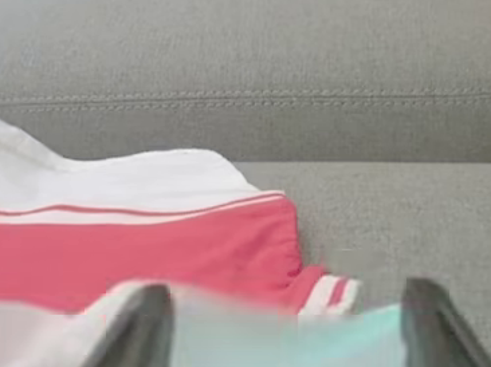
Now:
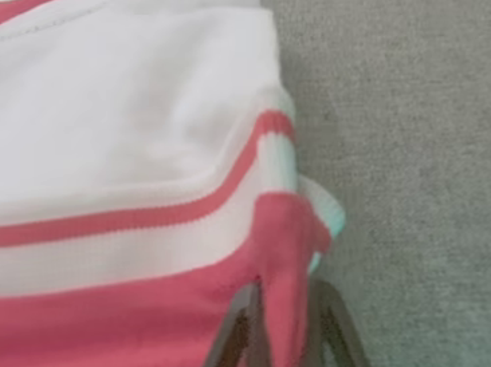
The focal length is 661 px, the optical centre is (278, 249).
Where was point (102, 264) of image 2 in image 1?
out of view
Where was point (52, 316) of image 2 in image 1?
out of view
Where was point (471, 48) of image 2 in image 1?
out of view
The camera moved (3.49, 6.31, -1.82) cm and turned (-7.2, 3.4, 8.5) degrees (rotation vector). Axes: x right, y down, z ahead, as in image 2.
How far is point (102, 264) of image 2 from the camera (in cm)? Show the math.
In image 1: out of view, so can't triangulate
Depth ~ 11.8 cm
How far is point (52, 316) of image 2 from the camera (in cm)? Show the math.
In image 1: out of view, so can't triangulate
Depth ~ 11.6 cm
